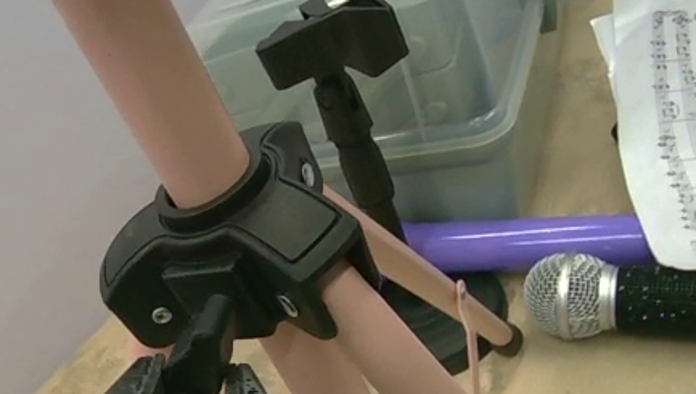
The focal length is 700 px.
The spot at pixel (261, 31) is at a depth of 17.9 inches.
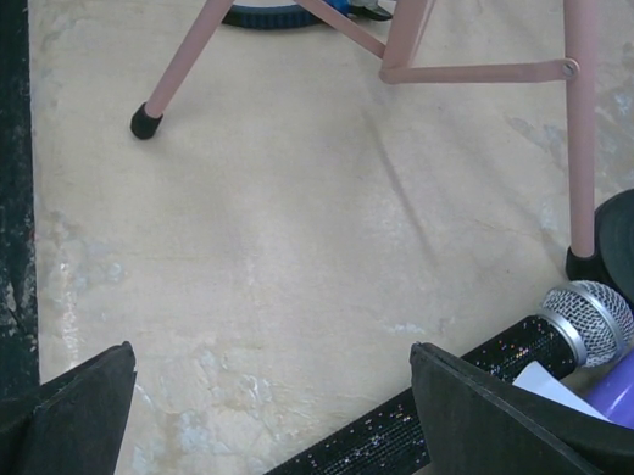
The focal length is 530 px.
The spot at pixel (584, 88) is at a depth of 10.9 inches.
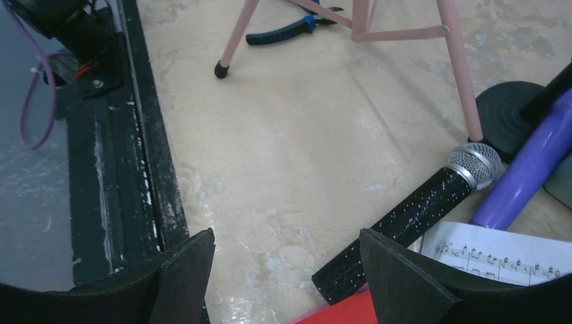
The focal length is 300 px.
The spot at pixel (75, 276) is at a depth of 14.2 inches.
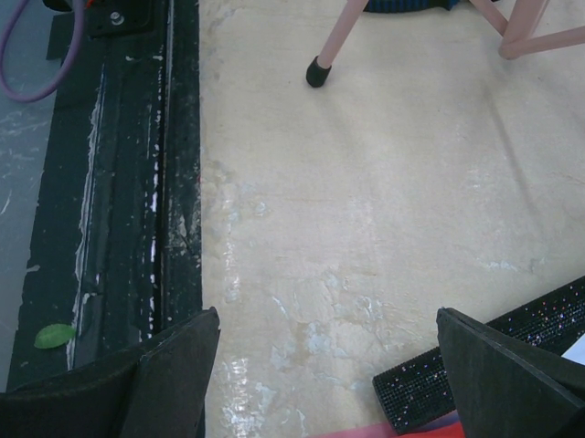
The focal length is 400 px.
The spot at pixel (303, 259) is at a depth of 12.5 inches.
